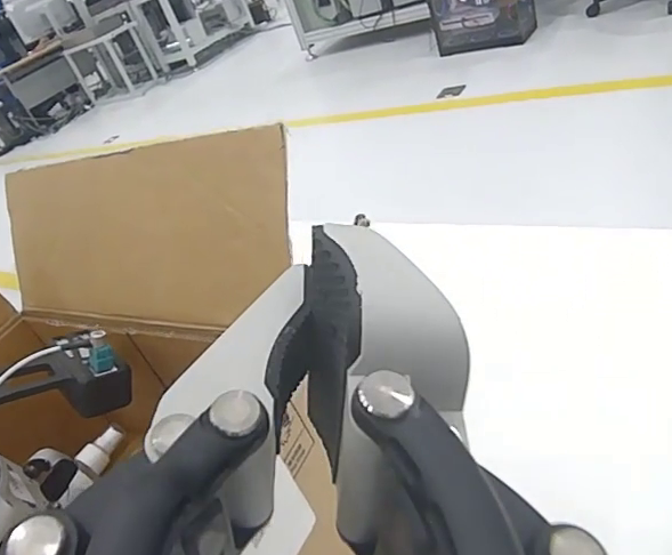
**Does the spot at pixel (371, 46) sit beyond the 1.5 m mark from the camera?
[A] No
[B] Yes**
[B]

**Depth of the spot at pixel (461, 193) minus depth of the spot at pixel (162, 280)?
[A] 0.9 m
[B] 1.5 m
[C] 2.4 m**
[B]

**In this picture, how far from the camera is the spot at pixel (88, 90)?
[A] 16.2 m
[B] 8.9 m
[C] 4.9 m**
[C]

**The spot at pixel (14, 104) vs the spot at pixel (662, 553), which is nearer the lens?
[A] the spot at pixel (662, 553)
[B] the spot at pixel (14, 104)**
[A]

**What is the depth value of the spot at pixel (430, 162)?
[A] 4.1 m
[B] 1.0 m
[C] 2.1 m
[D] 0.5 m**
[C]

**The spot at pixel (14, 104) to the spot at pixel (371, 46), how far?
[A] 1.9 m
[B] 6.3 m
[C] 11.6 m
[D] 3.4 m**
[D]

